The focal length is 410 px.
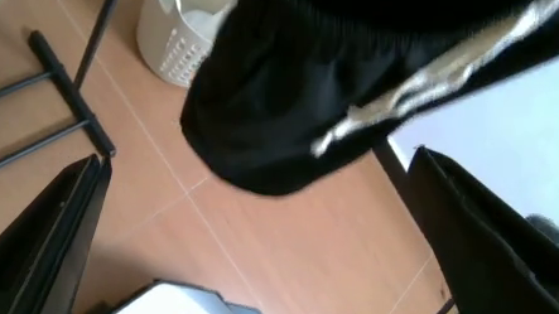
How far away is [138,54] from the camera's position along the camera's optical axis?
128.0 cm

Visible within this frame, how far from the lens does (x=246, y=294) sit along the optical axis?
1252mm

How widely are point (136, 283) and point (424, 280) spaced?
3.799 feet

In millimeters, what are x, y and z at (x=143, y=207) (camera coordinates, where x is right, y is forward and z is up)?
(-391, 1142, -145)

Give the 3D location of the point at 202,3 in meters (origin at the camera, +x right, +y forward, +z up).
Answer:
(-0.262, 1.403, 0.517)

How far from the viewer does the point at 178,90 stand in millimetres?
1321

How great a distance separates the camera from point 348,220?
157.8cm

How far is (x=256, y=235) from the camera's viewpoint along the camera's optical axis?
133.5 cm

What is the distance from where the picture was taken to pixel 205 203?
1.26m

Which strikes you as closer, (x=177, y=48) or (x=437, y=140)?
(x=177, y=48)

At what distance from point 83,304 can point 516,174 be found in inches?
56.17

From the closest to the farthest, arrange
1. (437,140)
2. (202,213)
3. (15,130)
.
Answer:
(15,130) → (202,213) → (437,140)

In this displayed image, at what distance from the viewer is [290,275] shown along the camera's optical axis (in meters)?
1.36

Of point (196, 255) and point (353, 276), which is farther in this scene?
point (353, 276)

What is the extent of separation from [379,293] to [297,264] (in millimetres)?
372

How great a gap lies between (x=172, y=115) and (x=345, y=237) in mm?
764

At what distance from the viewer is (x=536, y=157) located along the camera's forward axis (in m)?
1.44

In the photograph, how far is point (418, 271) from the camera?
1.69 meters

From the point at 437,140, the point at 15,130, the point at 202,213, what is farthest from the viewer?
the point at 437,140

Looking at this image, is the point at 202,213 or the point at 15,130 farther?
the point at 202,213

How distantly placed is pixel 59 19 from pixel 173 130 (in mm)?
466

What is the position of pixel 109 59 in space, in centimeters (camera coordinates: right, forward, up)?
(-51.8, 122.1, 29.6)

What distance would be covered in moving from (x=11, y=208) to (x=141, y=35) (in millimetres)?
614
